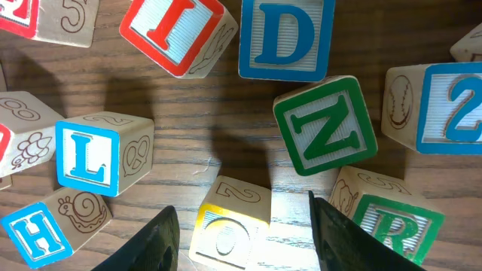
Sweeping a ruler's edge top-to-bottom across the picture, which object does it meet first, the cube at column 104, row 138 or the wooden block at column 53, row 226? Format: JSON
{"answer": "the cube"}
Which direction of camera yaw, right or left, would take the cube at column 104, row 138 farther from the middle of the image? Format: JSON
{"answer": "right"}
Which half of the photo should I crop off to remove the wooden block at column 53, row 226, right or left? Format: JSON
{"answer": "left"}
If this photo were rotated 90 degrees clockwise, would the wooden block at column 53, row 226 end up nearer the bottom or top? Format: JSON
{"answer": "top"}
